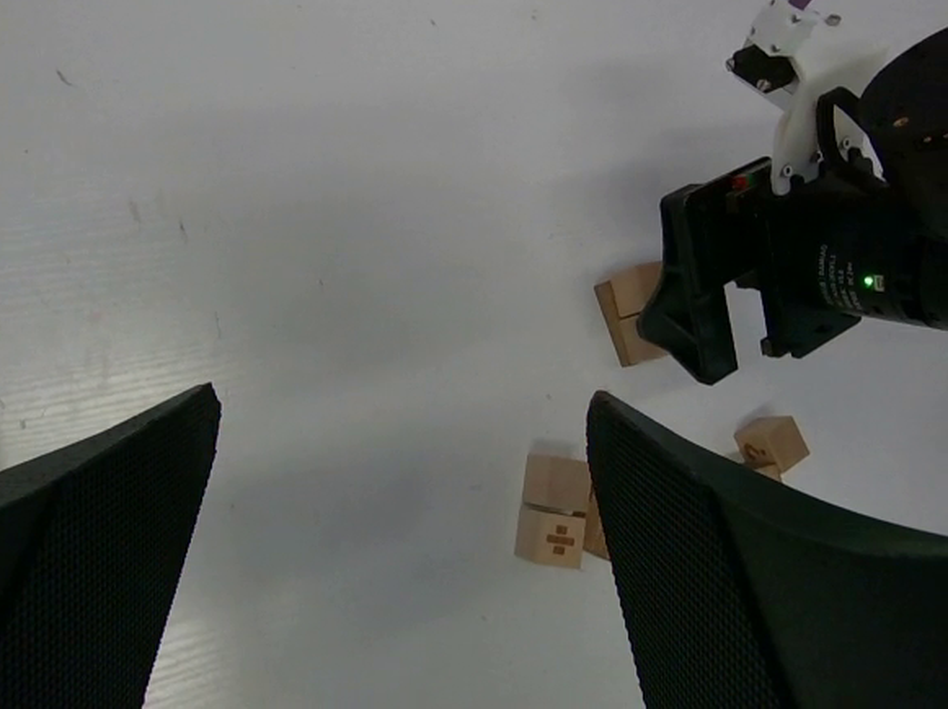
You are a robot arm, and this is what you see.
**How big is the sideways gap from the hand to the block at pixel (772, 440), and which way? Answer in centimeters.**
right 24 centimeters

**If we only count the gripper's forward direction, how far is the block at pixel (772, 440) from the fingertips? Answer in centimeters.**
approximately 14 centimeters

